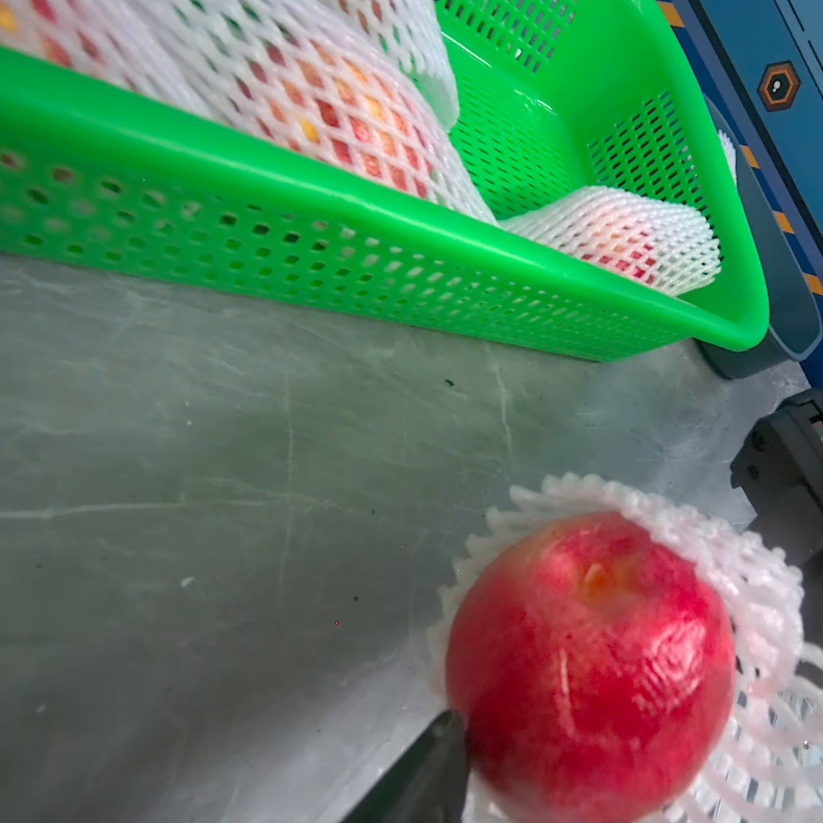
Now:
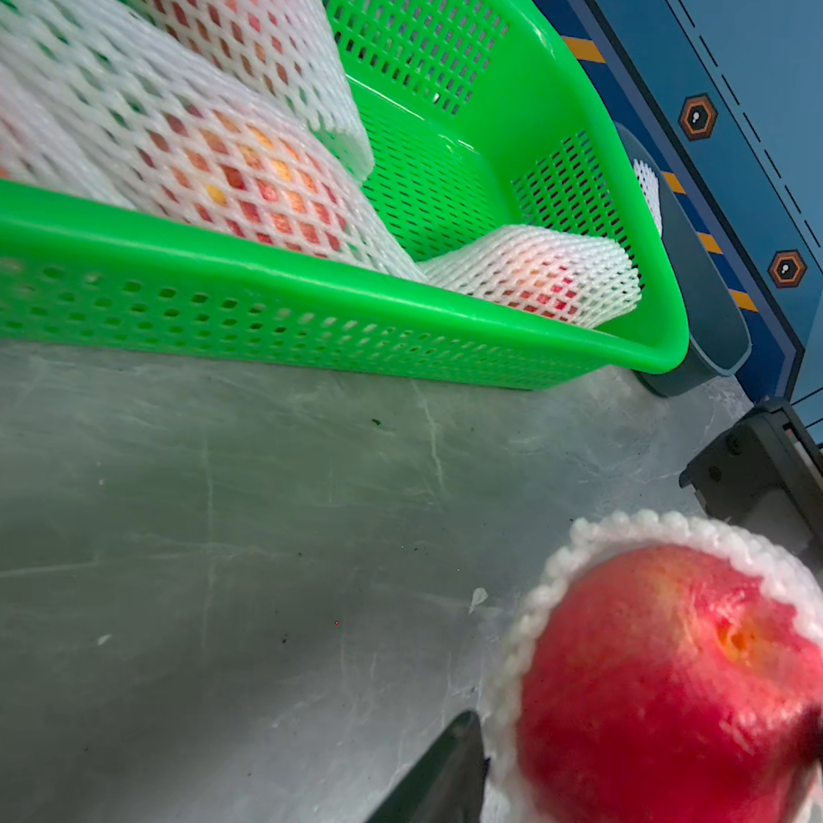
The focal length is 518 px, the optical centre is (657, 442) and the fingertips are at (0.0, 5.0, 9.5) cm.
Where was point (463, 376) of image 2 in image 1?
[536, 342]
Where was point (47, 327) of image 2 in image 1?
[144, 261]
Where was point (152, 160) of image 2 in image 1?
[250, 91]
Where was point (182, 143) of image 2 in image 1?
[279, 74]
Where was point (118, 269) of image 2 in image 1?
[218, 192]
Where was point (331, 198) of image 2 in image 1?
[421, 142]
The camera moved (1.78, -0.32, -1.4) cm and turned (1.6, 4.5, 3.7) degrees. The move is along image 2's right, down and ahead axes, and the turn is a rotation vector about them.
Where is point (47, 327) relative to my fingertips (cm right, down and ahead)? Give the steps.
Same point in image 1: (144, 261)
Lens distortion: small, but non-square pixels can throw off triangulation
Depth by eye ≈ 15.3 cm
Right of the camera ≈ -18.1 cm
Down from the camera ≈ -3.2 cm
From the fingertips = (right, down, depth) − fingertips = (-18.1, -3.2, 15.3) − (0.0, 5.0, 9.5) = (-18.1, -8.2, 5.8) cm
Between the fingers? no
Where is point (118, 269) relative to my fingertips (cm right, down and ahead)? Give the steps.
Same point in image 1: (218, 192)
Lens distortion: small, but non-square pixels can throw off triangulation
Depth by eye ≈ 11.2 cm
Right of the camera ≈ -11.7 cm
Down from the camera ≈ -3.5 cm
From the fingertips = (right, down, depth) − fingertips = (-11.7, -3.5, 11.2) − (0.0, 5.0, 9.5) = (-11.7, -8.5, 1.7) cm
Between the fingers? no
